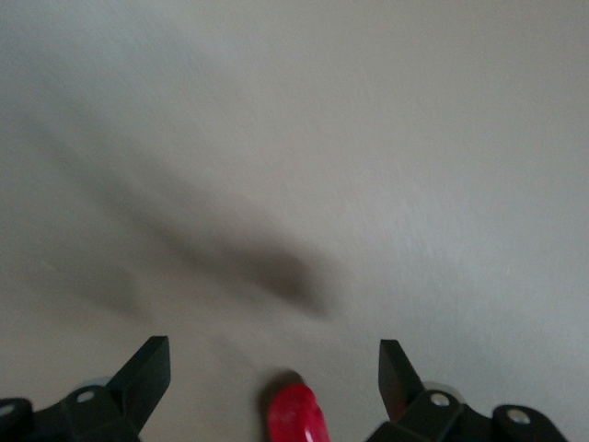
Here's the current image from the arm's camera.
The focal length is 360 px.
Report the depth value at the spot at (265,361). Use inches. Its depth is about 7.4 in.
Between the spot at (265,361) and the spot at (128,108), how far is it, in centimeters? Estimated: 14.2 cm.
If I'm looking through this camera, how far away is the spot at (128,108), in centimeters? Its depth is about 16.0 cm.
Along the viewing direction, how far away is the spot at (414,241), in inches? Estimated at 7.3 in.
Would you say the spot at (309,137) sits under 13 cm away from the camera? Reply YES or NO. NO
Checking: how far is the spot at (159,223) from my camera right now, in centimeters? Looks like 17.1 cm.
